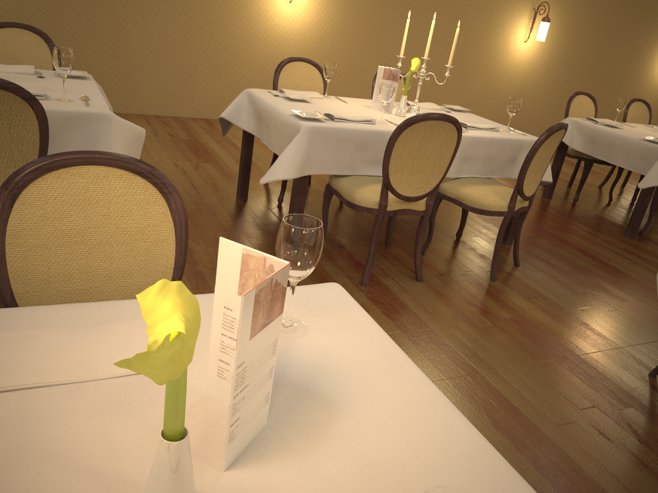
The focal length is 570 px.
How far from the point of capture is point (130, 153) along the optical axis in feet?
8.67

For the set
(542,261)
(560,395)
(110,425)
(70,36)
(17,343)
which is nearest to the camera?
(110,425)

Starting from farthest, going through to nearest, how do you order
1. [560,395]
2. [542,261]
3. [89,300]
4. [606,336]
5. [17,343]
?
1. [542,261]
2. [606,336]
3. [560,395]
4. [89,300]
5. [17,343]

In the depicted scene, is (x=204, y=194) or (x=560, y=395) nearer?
(x=560, y=395)

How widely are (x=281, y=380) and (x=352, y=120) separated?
7.98ft

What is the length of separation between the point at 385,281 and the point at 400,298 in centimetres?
18

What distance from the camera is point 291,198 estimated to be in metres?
3.16

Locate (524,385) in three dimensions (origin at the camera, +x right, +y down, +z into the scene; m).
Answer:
(0.83, 0.59, 2.43)

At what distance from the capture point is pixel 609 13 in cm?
795

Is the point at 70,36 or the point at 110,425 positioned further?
the point at 70,36

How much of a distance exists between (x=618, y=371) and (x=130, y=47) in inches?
199

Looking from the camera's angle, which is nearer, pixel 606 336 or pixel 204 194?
pixel 606 336

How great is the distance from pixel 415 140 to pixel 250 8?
3843 mm

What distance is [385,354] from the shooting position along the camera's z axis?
110cm

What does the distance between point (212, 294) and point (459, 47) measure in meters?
6.74

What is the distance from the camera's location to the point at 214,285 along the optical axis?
280 cm

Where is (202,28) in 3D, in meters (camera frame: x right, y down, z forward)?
(-1.27, -2.20, 5.75)

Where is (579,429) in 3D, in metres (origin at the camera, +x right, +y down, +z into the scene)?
(0.97, 0.71, 2.21)

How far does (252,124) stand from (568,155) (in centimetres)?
331

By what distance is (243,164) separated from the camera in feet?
12.7

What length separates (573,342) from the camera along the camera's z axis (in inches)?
112

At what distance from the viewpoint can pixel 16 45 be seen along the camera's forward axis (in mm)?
3343

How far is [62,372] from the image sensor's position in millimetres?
884
